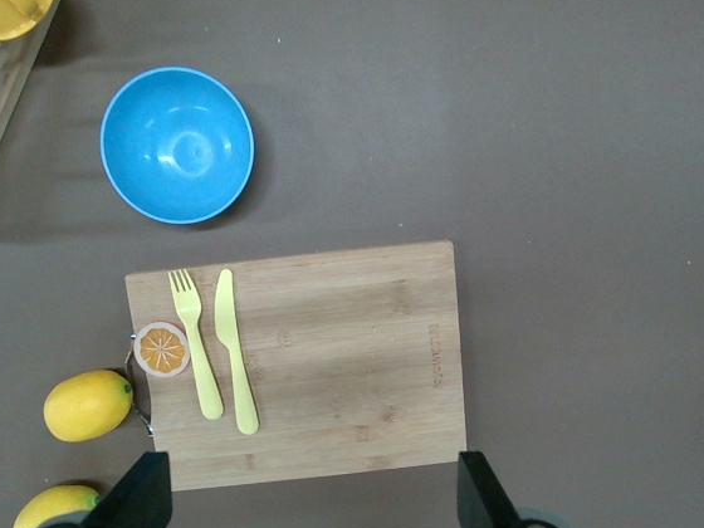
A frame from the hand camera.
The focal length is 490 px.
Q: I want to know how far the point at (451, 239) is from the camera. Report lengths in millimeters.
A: That's 501 mm.
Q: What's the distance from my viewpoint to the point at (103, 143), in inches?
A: Somewhere near 16.7 in.
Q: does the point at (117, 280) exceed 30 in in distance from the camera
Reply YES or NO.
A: NO
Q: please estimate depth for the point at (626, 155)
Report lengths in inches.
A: The depth is 19.6 in.
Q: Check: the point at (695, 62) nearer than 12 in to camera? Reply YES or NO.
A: NO
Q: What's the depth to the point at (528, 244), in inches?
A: Maybe 19.9 in.
